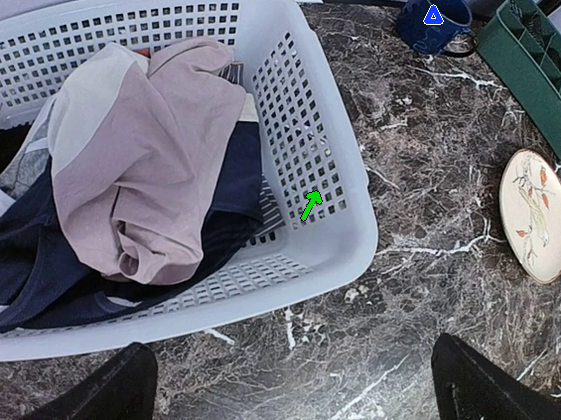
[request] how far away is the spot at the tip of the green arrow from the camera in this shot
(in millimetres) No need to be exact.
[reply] 277 mm
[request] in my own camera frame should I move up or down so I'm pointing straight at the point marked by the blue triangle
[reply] Up
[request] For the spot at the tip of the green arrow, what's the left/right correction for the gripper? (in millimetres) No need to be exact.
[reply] Right: 20 mm
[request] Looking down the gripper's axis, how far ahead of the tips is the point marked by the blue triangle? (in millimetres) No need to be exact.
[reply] 378 mm
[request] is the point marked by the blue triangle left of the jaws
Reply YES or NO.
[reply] NO
